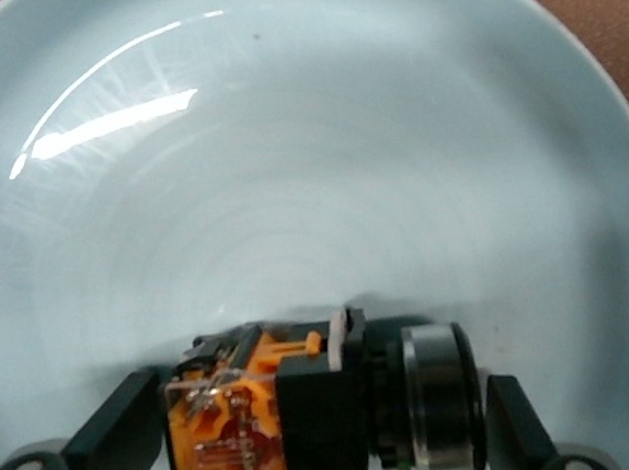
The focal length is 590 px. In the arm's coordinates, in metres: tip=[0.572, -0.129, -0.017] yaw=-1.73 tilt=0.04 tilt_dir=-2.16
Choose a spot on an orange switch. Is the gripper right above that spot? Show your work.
Orange switch: pixel (326, 425)
Spot straight below the gripper: (322, 409)
Gap right in the image ≈ 0.002 m
Gap up in the image ≈ 0.018 m, after correcting for the viewing angle (in raw pixels, the point is below the landing spot)
Image right, in the arm's axes = (cos(yaw), sin(yaw)) = (cos(-1.73), sin(-1.73)) = (-0.159, -0.987)
Image up, in the arm's axes = (-sin(yaw), cos(yaw)) = (0.987, -0.159)
Move = gap right × image right + gap up × image up = 0.002 × (-0.159, -0.987) + 0.018 × (0.987, -0.159) = (0.017, -0.005) m
New position = tip + move = (0.572, -0.129) + (0.017, -0.005) = (0.589, -0.134) m
Distance to move = √(0.017² + (-0.005)²) = 0.018 m
Lined up (within 0.02 m)? 0.018 < 0.02, so yes
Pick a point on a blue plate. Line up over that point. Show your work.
Blue plate: pixel (506, 92)
Spot straight below the gripper: (322, 409)
Gap right in the image ≈ 0.046 m
Gap up in the image ≈ 0.086 m
Image right, in the arm's axes = (cos(yaw), sin(yaw)) = (cos(-1.73), sin(-1.73)) = (-0.159, -0.987)
Image up, in the arm's axes = (-sin(yaw), cos(yaw)) = (0.987, -0.159)
Move = gap right × image right + gap up × image up = 0.046 × (-0.159, -0.987) + 0.086 × (0.987, -0.159) = (0.078, -0.059) m
New position = tip + move = (0.572, -0.129) + (0.078, -0.059) = (0.650, -0.188) m
Distance to move = √(0.078² + (-0.059)²) = 0.098 m
Lined up already (within 0.02 m)? 0.098 ≥ 0.02, so no
